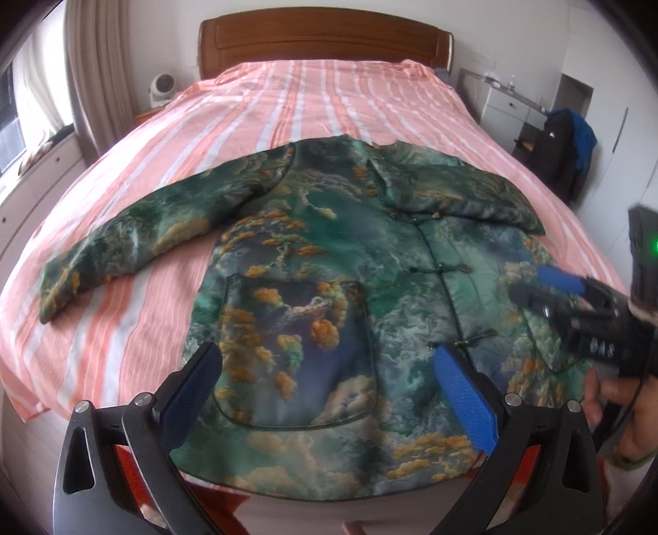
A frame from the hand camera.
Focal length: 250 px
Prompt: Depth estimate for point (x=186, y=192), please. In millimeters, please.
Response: 350 millimeters

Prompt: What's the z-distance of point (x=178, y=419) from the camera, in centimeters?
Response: 6.6 centimeters

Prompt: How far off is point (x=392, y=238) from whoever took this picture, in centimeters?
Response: 30.3 centimeters

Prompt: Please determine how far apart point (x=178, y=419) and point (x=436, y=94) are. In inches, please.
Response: 70.5 inches

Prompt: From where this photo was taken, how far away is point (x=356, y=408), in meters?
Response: 0.181 meters

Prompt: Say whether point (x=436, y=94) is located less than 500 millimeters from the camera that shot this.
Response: No

